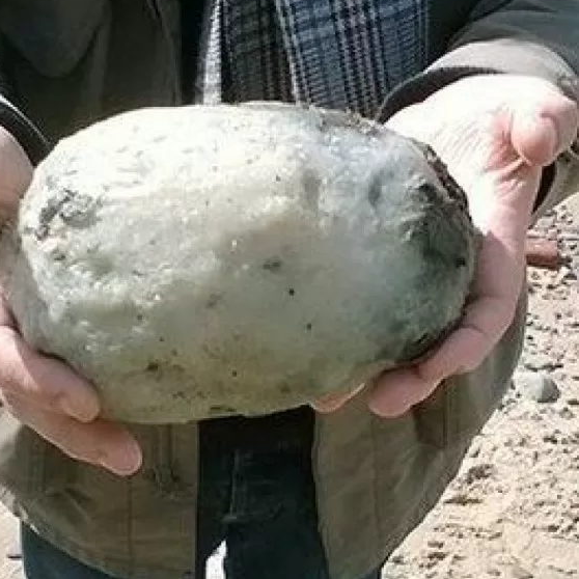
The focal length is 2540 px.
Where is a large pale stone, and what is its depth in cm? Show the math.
Location: (235, 258)
Edges: (2, 271), (475, 242)
Size in the image = sqrt((475 - 2)**2 + (271 - 242)**2) = 474 px
Physical size ~ 24.1 cm
Depth = focal length * physical size / size in the image = 2540 * 24.1 / 474 = 129.1 cm
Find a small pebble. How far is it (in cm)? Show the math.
Location: (536, 386)
Edges: (514, 377), (558, 396)
Size in the image = sqrt((558 - 514)**2 + (396 - 377)**2) = 48 px
Physical size ~ 4.1 cm
Depth = focal length * physical size / size in the image = 2540 * 4.1 / 48 = 217.0 cm
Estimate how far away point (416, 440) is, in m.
1.50
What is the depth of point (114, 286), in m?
1.28
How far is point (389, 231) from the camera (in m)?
1.30
